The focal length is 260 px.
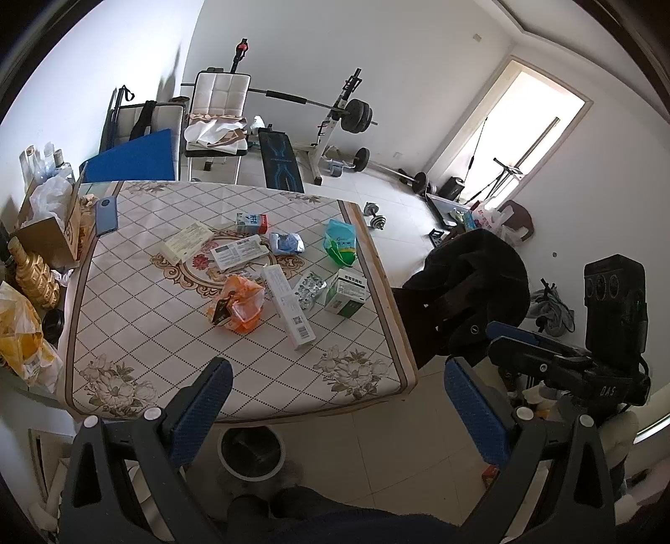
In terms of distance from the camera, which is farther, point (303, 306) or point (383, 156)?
point (383, 156)

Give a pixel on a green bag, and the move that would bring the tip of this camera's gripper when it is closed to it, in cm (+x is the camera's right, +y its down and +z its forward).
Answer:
[341, 242], offset (0.3, -14.0, 55.3)

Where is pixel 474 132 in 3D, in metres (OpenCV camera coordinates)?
(1.736, -1.928, 2.614)

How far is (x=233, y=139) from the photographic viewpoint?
135.1 centimetres

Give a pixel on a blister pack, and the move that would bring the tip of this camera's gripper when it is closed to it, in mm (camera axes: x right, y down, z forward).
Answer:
[310,289], offset (-68, -17, 470)

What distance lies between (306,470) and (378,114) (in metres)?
3.011

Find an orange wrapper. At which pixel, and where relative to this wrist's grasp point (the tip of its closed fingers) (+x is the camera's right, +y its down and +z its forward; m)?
(238, 303), offset (-0.195, 0.005, 0.341)

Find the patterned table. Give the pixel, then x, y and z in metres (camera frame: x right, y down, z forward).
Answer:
(138, 343), at (-0.423, 0.128, 0.412)

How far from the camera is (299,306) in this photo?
0.527 metres

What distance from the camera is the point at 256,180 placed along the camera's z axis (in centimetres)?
188.9

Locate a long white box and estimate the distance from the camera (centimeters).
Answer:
(288, 306), 51.5 centimeters

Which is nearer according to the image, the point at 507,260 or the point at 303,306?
the point at 303,306

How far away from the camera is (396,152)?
2.756 meters

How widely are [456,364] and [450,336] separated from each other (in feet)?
3.843

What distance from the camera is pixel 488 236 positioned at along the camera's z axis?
1041mm

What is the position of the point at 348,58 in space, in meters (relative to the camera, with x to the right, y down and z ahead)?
(0.074, -2.041, 1.713)

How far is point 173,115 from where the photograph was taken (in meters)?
0.759

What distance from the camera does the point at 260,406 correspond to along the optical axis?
0.468 metres

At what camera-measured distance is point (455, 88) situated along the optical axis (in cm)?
209.8

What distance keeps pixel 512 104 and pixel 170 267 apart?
3.946m

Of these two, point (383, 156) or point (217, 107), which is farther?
point (383, 156)

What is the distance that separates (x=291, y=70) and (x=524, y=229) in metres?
2.596

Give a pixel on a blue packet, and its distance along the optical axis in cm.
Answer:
(286, 243), 63.6 cm
